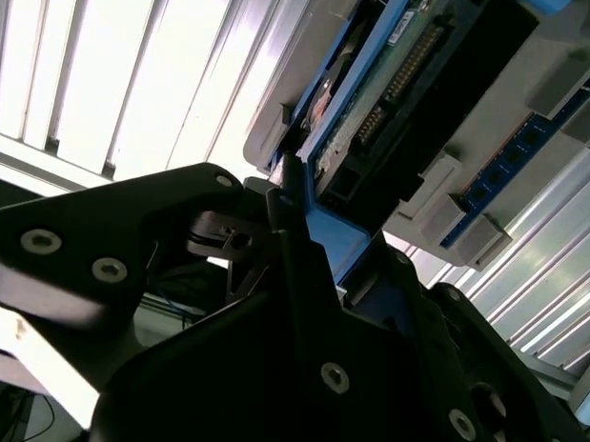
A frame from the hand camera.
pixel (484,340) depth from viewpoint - 104 millimetres.
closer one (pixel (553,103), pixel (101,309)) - Pixel (101,309).
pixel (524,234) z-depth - 305 millimetres.
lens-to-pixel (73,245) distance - 69 millimetres.
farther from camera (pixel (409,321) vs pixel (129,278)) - Pixel (409,321).
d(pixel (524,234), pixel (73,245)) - 328 millimetres.
